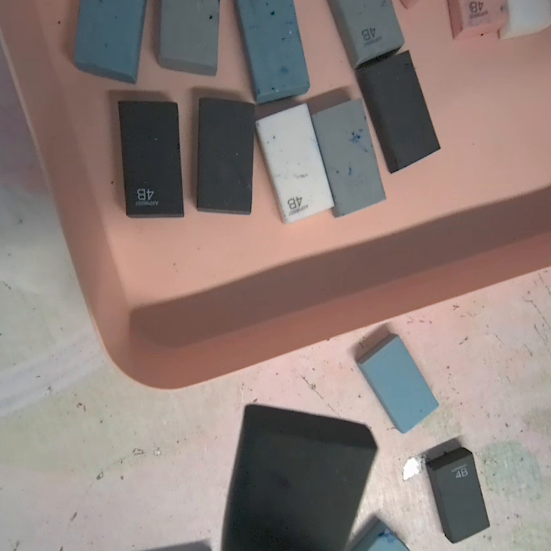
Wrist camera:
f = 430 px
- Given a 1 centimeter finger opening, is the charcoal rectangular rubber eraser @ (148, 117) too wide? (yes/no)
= Yes
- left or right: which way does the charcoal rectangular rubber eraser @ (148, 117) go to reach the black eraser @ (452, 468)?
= right
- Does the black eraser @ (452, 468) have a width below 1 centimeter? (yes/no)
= No
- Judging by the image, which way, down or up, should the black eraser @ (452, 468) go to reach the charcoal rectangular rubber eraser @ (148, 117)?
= up
